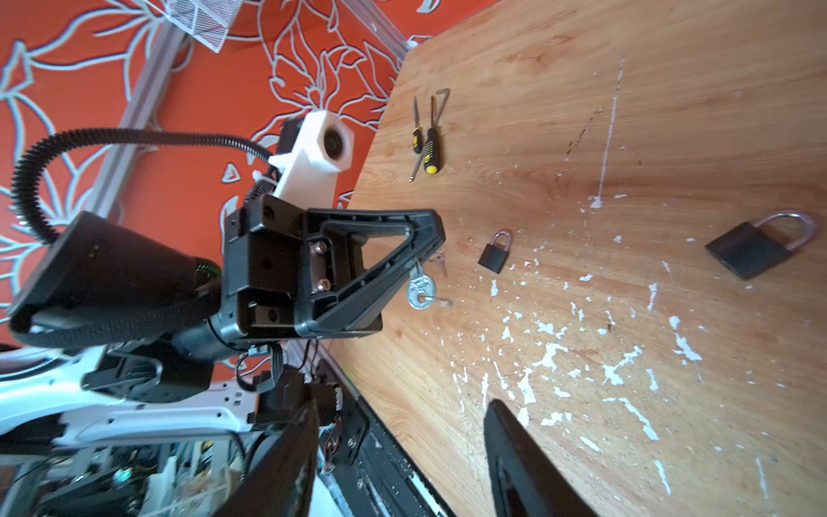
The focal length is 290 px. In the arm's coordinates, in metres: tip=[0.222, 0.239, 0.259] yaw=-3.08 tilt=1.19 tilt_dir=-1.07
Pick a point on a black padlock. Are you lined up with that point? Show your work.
Black padlock: pixel (495, 255)
Spot straight below the gripper: (618, 423)
Offset right in the image ≈ -0.074 m
Offset up in the image ≈ 0.174 m
Image right, in the arm's axes = (cos(yaw), sin(yaw)) = (cos(-3.08), sin(-3.08)) = (-0.998, -0.062)
Image up, in the arm's axes = (-sin(yaw), cos(yaw)) = (0.062, -0.998)
Move = offset right * image right + offset up * image up = -0.074 * (-0.998, -0.062) + 0.174 * (0.062, -0.998) = (0.085, -0.169) m
Target = tip + move = (0.222, 0.239) + (0.085, -0.169) = (0.307, 0.070) m
Distance to move = sqrt(0.085^2 + (-0.169)^2) = 0.189 m
Lined up (within 0.02 m)? 0.189 >= 0.02, so no
